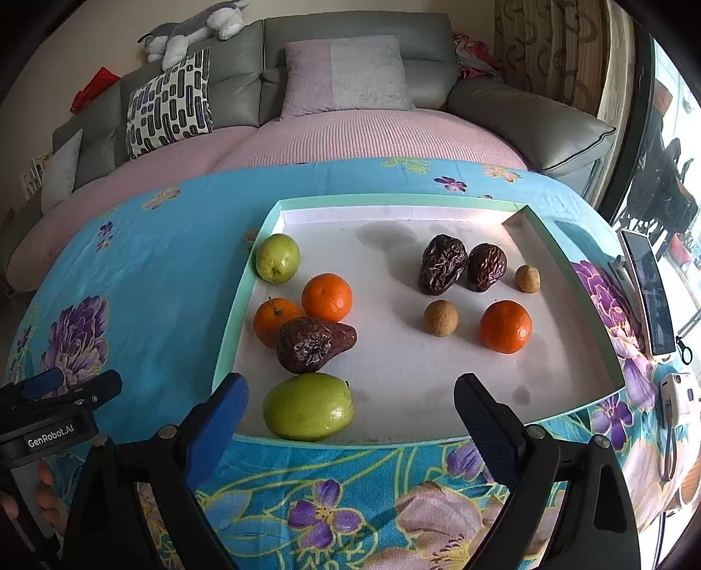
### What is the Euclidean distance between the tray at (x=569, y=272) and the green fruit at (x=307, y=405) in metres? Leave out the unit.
0.254

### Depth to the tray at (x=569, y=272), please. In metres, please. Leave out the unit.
0.192

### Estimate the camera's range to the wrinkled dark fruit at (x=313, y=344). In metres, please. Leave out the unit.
0.149

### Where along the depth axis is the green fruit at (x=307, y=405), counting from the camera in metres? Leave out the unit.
0.127

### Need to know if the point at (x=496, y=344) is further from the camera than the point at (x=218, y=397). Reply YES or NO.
YES.

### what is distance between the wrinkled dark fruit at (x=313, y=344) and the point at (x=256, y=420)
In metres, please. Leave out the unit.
0.067

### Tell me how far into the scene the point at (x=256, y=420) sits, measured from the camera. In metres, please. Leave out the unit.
0.154

